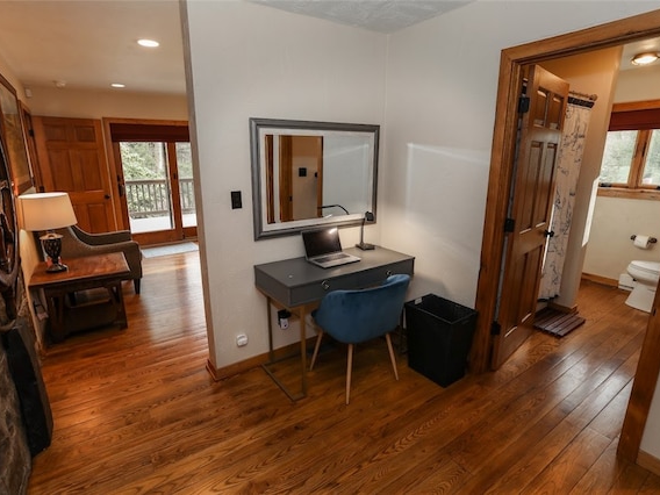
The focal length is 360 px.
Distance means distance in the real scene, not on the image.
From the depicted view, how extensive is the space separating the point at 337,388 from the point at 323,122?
1.81 metres

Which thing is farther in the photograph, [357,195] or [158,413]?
[357,195]

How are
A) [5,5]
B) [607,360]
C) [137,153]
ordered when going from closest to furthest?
[5,5], [607,360], [137,153]

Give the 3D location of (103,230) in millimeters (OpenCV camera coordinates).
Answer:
(-3345, -248, 5266)

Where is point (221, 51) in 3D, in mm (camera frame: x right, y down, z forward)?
(-618, -1109, 2035)

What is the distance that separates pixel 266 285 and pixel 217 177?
0.74 metres

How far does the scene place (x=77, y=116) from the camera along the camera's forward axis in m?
4.86

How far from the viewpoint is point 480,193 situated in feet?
7.64

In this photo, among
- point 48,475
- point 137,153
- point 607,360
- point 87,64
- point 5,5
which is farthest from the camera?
point 137,153

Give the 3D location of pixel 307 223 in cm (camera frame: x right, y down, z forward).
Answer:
(-17, -17, 264)

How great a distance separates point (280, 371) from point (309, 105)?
1866 millimetres

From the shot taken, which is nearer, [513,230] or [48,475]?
[48,475]

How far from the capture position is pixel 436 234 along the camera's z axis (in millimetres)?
2648

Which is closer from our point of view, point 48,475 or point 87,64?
point 48,475

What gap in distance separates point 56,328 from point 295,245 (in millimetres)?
2111

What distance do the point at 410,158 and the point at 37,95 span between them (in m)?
4.89

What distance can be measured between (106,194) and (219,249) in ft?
13.1

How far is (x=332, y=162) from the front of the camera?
8.83 feet

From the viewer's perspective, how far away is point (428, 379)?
2.50 metres

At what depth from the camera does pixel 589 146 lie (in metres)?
3.23

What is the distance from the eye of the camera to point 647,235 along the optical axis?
155 inches

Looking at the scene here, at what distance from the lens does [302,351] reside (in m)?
2.26

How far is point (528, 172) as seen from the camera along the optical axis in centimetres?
236
